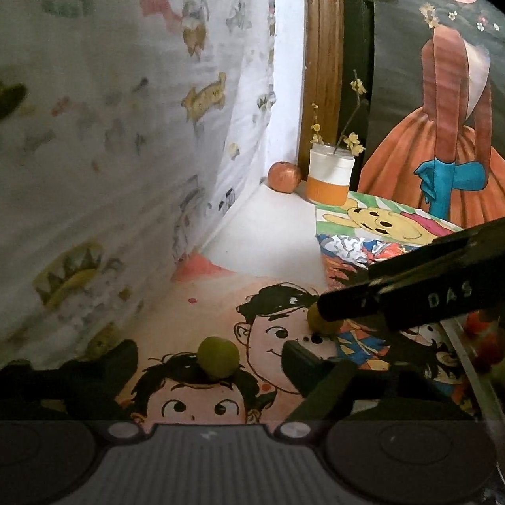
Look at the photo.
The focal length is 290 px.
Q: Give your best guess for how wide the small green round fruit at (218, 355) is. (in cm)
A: 2.5 centimetres
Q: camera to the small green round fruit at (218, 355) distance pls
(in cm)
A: 17.3 centimetres
